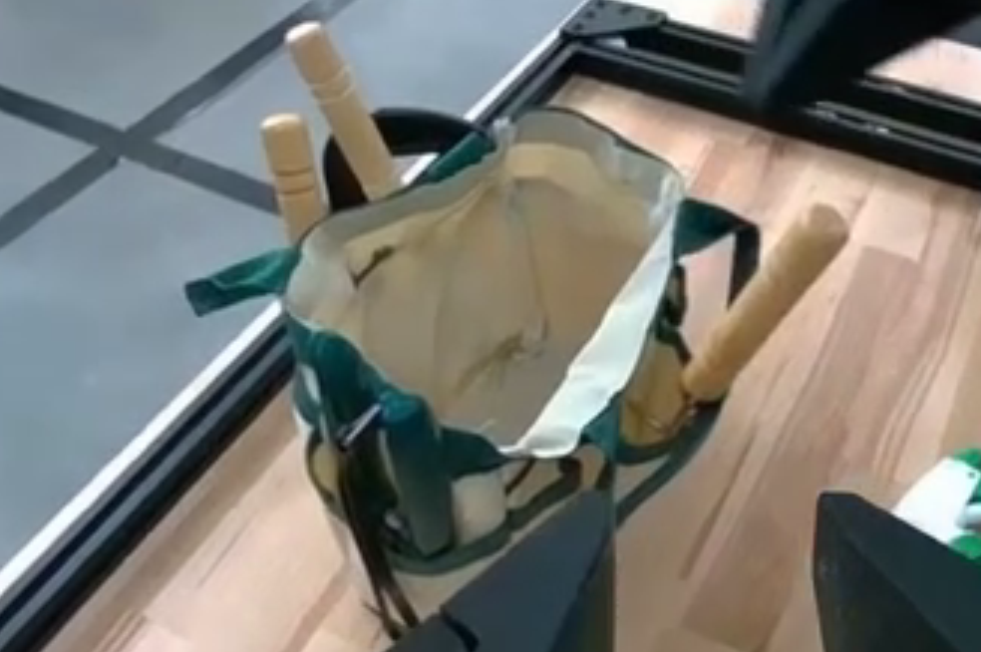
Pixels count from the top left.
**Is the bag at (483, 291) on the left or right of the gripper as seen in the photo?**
The bag at (483, 291)? left.

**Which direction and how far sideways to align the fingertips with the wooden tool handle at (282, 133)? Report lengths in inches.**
5.6 inches left, more or less.

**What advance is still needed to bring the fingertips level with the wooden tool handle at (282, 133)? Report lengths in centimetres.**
Approx. 27.7 centimetres.

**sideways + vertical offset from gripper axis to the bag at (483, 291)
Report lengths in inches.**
Move the gripper 3.3 inches left and 2.5 inches down.

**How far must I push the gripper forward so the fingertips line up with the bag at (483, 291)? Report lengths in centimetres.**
36.7 centimetres from the fingertips.

